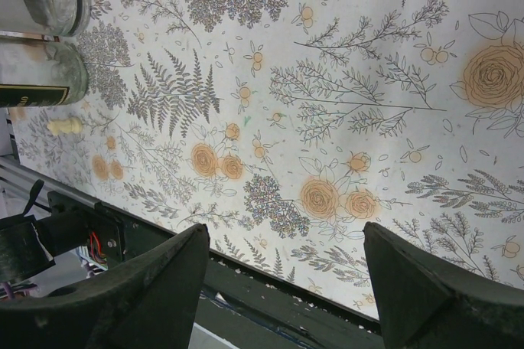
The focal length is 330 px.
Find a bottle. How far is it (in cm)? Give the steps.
Position in the image: (20, 72)
Edge pixels: (23, 39), (23, 106)
Apparent size = 106 - 39 = 67 px
Physical size ≈ 7.6 cm
Distance from the camera = focal length × physical size / apparent size = 330 × 7.6 / 67 = 37.4 cm
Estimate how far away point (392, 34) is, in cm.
25.0
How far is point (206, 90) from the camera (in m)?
0.352
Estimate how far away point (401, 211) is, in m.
0.284
